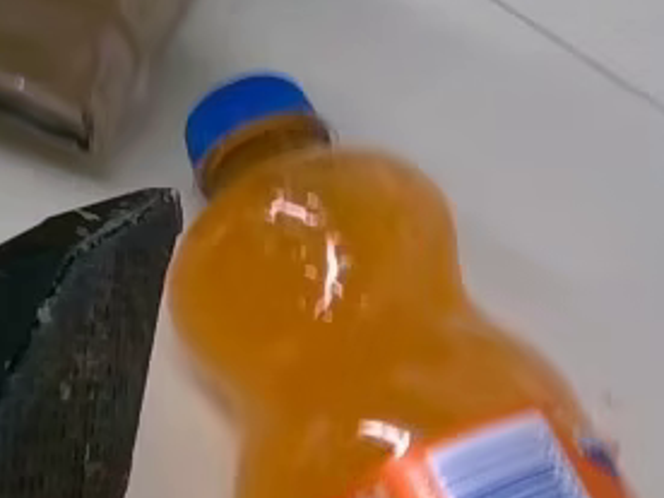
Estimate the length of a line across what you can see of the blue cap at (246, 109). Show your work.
Real size ≈ 2.6 cm
Endpoints: (187, 135), (300, 86)
Size in the image = √((300 - 187)² + (135 - 86)²) = 123 px
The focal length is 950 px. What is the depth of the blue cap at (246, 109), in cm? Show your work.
Depth = focal length × real size / size in the image = 950 × 2.6 / 123 = 20.1 cm
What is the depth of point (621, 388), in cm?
20.8
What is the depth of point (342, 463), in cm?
14.4
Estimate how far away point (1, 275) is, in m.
0.074
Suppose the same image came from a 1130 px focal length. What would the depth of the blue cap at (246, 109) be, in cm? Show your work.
Depth = focal length × real size / size in the image = 1130 × 2.6 / 123 = 23.9 cm
